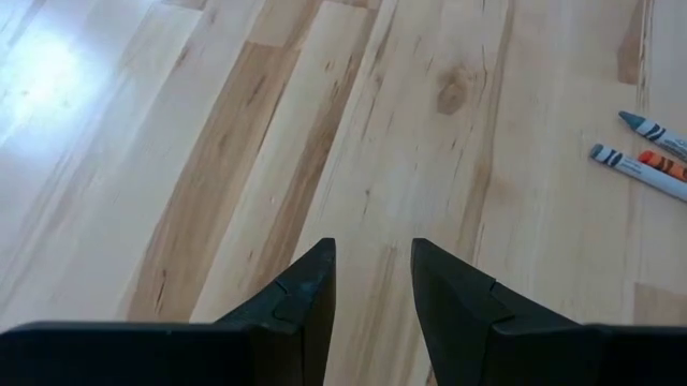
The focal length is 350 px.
Query: I need to know which of the point at <280, 70> and the point at <498, 202> is farther from the camera. Return JSON.
Result: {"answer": "point at <280, 70>"}
Query: What's the spatial distance between the point at <67, 315> and the point at <498, 202>? Use cm. Return JSON.
Result: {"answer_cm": 25.9}
Query: Guess how far the point at <510, 124> is from the lens. Use cm. Return JSON.
Result: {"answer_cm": 21.9}
Query: Of the point at <67, 315> and the point at <66, 100>, which has the smaller depth? Return JSON.
Result: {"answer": "point at <67, 315>"}
Query: The point at <510, 124> and the point at <66, 100>: distance? Use cm. Return JSON.
Result: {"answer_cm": 30.8}
Query: What distance separates the point at <544, 87> from the camera? Use cm. Return JSON.
Result: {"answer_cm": 22.5}
